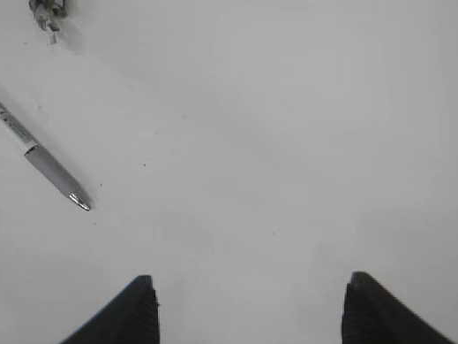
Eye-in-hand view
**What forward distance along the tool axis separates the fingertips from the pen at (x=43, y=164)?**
18.4cm.

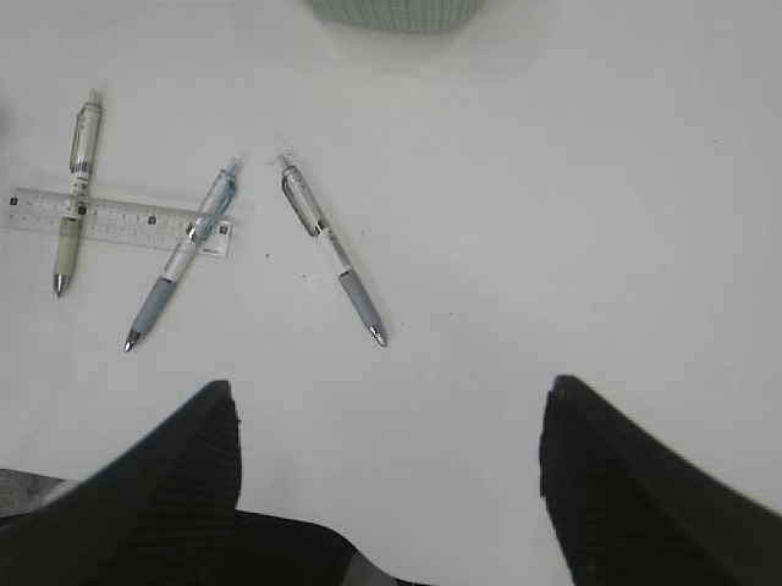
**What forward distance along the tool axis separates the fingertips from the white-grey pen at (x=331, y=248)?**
27.3cm.

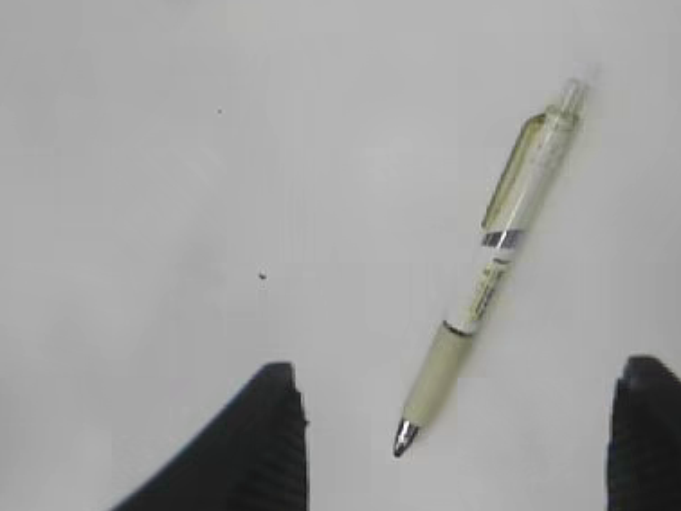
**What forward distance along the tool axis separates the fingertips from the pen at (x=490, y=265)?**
16.1cm.

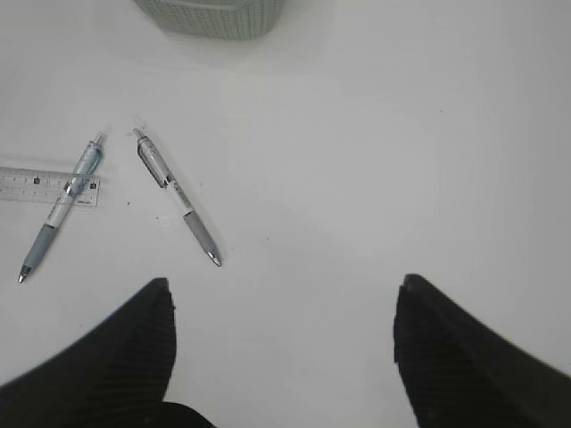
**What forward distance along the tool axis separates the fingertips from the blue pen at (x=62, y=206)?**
26.3cm.

